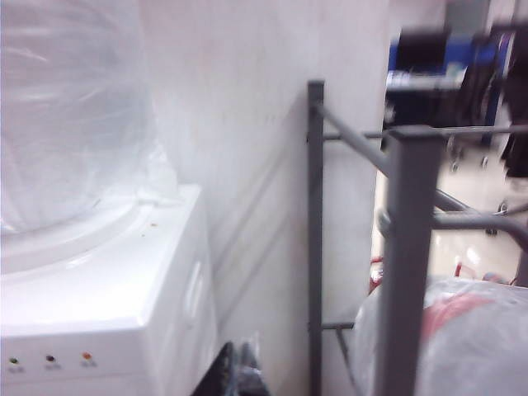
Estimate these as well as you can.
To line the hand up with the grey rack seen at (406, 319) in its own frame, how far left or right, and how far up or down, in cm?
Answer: 7.9 to the right, then 7.6 down
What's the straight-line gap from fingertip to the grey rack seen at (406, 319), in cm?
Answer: 13.2
